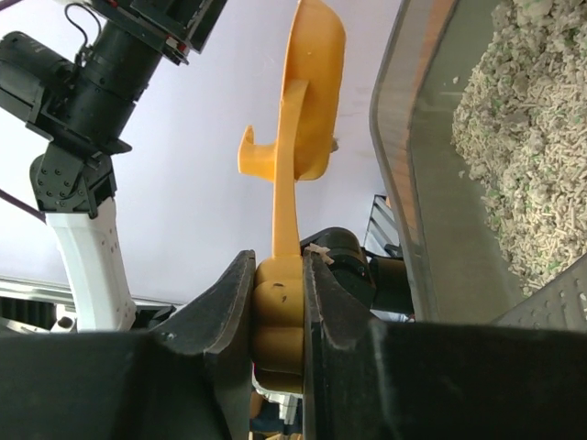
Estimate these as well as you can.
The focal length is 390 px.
[request] When you look at this picture and think about how far things are from the camera, which would you say is nearer, pixel (290, 69) or pixel (340, 127)? Reply in plain English.
[reply] Looks like pixel (290, 69).
[request] Give me the depth of pixel (259, 184). [mm] Reply in plain English.
[reply] I'd say 748mm.
[request] Which one is farther, camera-wise: pixel (414, 234) or pixel (240, 244)? Reply in plain English.
[reply] That would be pixel (240, 244).
[request] Say whether pixel (68, 182) is located less than 700mm from the camera that shot this. (yes/no)
[reply] Yes.
[request] is the camera less than 70mm away from pixel (477, 375)
(yes/no)
[reply] Yes.
[request] I'd like to know the distance between pixel (68, 182) and pixel (240, 244). [mm] Reply in plain English.
[reply] approx 432mm
[request] Tell me how far it is between pixel (259, 184) and pixel (414, 234). [mm] Reply in plain English.
[reply] Approximately 449mm.
